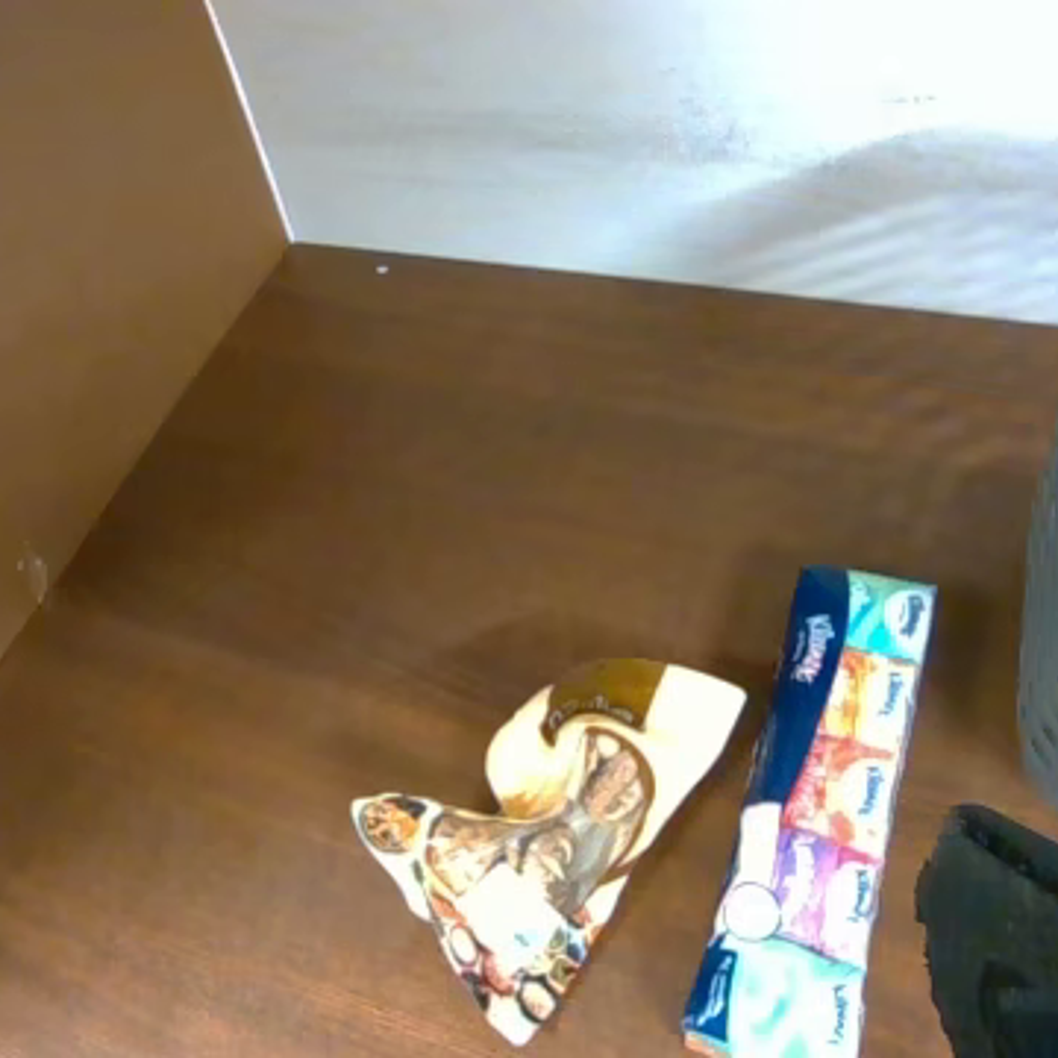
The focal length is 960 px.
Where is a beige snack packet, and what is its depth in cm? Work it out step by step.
Pixel: (603, 750)
Opposite edges: (433, 926), (737, 715)
Size in the image = sqrt((737 - 433)^2 + (926 - 715)^2) = 370 px
Real size ≈ 19.7 cm
Depth = focal length * real size / size in the image = 960 * 19.7 / 370 = 51.1 cm
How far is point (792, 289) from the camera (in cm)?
75.9
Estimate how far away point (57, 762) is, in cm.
63.0
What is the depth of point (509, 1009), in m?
0.481
